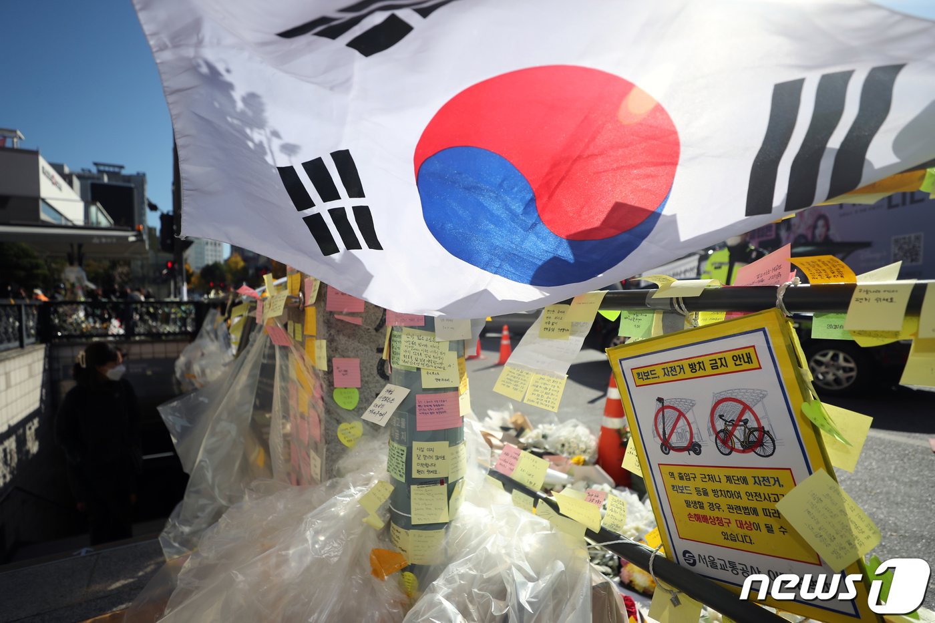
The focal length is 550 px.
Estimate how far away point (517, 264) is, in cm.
107.8
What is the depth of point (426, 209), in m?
1.117
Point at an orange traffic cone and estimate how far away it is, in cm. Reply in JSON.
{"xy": [612, 437], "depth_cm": 342.5}
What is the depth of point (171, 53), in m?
1.057
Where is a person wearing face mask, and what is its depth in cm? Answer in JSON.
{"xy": [102, 443], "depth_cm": 397.7}
